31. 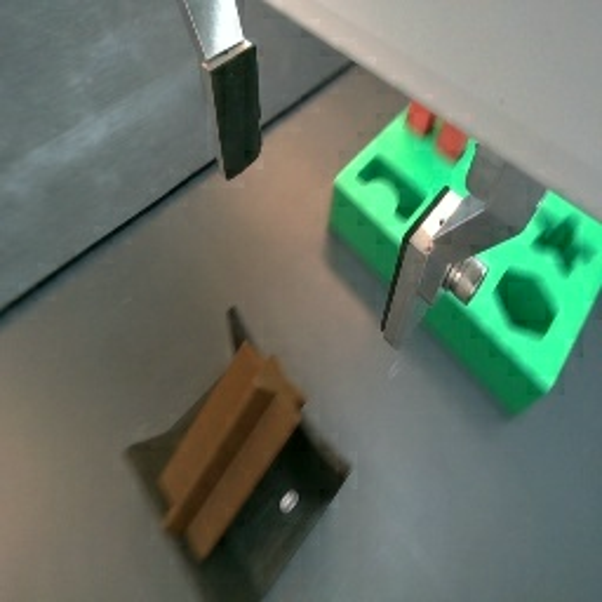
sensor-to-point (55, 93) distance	34.2 centimeters.
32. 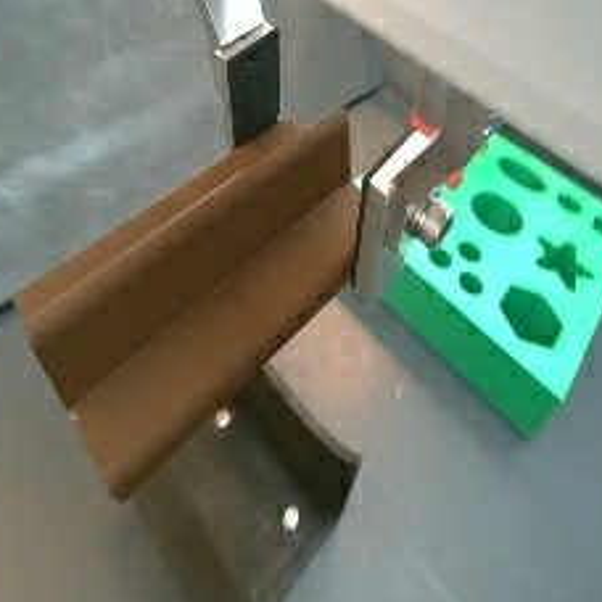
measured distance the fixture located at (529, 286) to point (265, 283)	31.8 centimeters.
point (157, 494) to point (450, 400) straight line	24.4 centimeters.
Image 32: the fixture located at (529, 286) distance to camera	37.0 centimeters.
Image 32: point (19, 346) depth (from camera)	33.7 centimeters.
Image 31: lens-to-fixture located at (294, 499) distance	27.9 centimeters.
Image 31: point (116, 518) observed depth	27.7 centimeters.
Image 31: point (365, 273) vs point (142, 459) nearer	Point (142, 459).
